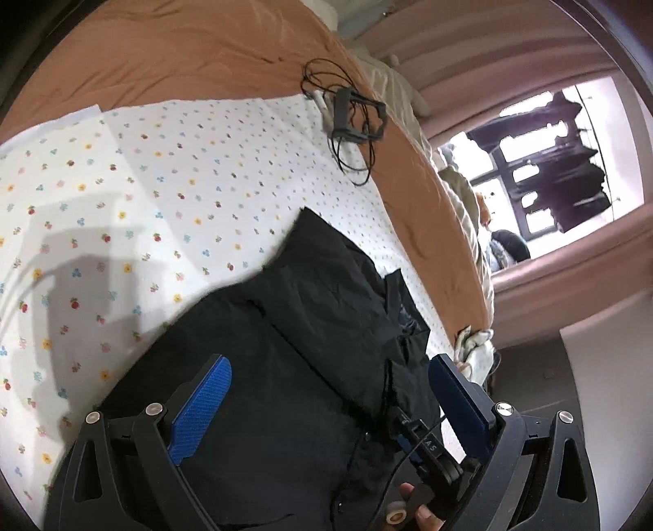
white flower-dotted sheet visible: True.
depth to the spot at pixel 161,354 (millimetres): 132
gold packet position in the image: No gold packet visible.
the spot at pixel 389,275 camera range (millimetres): 439
